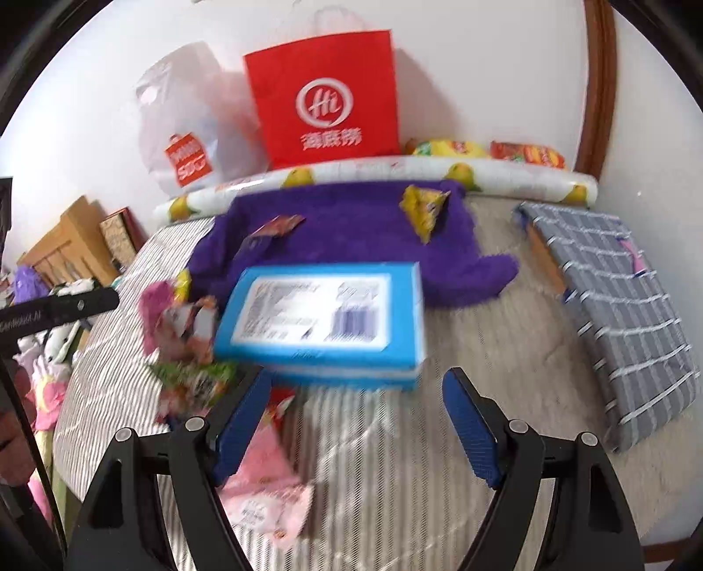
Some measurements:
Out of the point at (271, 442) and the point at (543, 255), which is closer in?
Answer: The point at (271, 442).
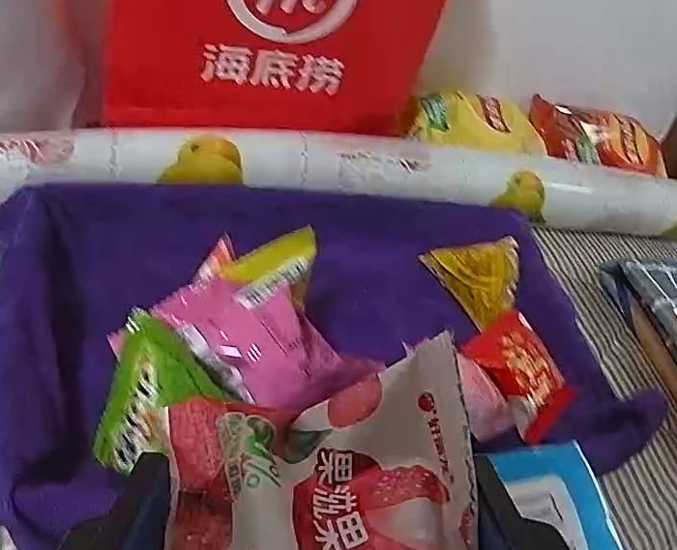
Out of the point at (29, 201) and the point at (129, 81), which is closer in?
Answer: The point at (29, 201).
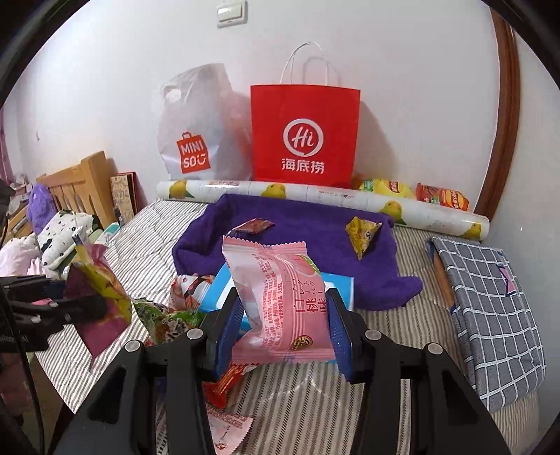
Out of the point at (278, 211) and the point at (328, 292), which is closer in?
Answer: The point at (328, 292).
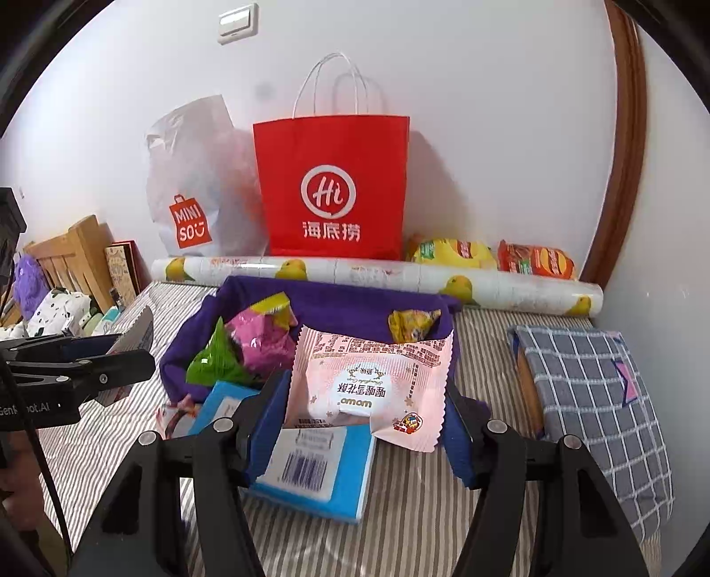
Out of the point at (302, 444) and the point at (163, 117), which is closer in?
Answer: The point at (302, 444).
